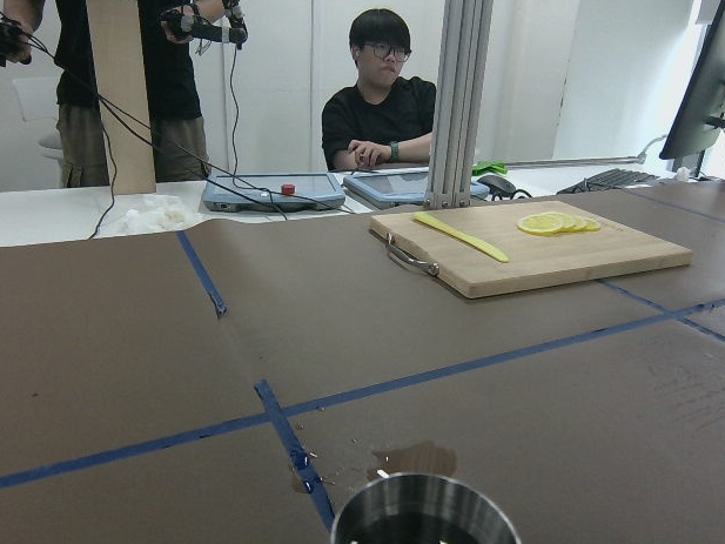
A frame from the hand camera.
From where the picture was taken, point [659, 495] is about 313 millimetres away.
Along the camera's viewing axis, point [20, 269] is 563 millimetres out.
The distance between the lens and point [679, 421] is 380 millimetres.
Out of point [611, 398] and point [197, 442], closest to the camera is point [197, 442].
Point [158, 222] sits 978 millimetres from the camera.
